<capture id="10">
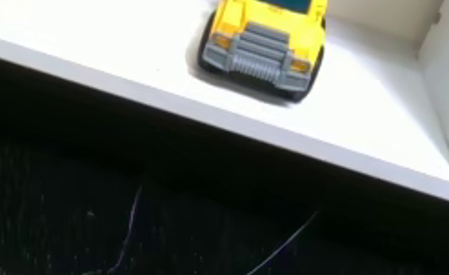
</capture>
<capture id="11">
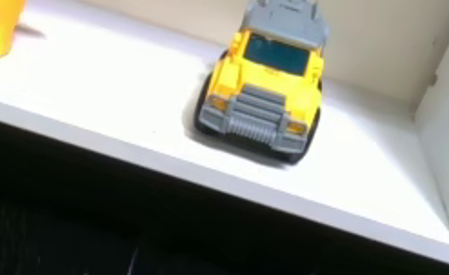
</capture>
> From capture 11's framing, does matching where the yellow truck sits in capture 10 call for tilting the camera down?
yes
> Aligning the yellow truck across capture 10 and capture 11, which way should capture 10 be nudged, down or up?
down
